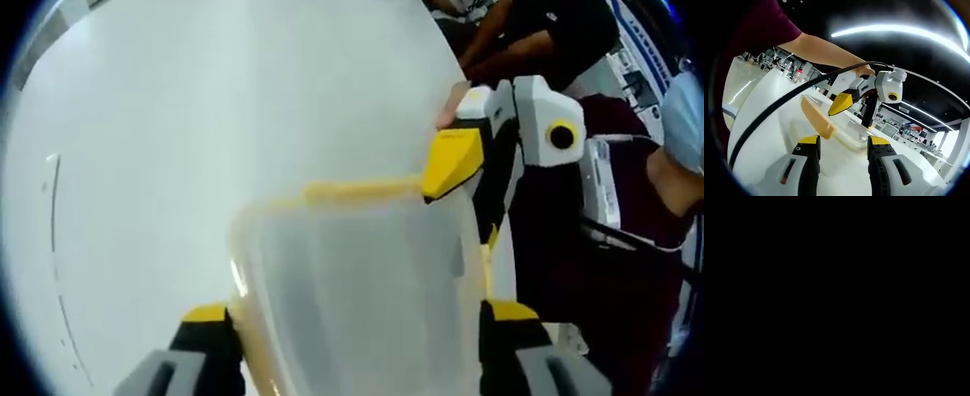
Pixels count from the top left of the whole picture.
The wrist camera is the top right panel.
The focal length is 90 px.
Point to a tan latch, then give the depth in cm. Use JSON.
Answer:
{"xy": [816, 114], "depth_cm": 13.0}

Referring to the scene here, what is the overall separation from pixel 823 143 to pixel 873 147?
147 millimetres

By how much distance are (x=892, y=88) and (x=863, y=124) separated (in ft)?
0.39

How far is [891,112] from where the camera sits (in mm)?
5225

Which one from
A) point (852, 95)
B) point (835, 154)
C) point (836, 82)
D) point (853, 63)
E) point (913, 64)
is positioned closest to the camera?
point (852, 95)

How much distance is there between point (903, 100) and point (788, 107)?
17.555 feet

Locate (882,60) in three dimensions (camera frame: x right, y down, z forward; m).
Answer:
(1.386, -1.392, 2.681)

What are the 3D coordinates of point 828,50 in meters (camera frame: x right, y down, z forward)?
(-0.045, -0.136, 0.211)

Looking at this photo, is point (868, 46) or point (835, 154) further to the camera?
point (868, 46)

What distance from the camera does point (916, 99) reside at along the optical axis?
319.0cm

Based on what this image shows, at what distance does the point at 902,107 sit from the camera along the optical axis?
194.18 inches

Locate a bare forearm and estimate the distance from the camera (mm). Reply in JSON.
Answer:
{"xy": [818, 47], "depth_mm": 201}

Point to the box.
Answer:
[849, 136]

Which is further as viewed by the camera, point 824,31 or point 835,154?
point 824,31

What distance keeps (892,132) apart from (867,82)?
214.4cm

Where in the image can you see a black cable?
(779, 103)

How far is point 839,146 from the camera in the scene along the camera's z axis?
0.21 meters

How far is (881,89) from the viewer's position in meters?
0.18

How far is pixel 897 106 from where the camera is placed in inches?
200.29

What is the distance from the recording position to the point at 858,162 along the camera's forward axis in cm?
17.0

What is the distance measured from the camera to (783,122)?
0.521ft
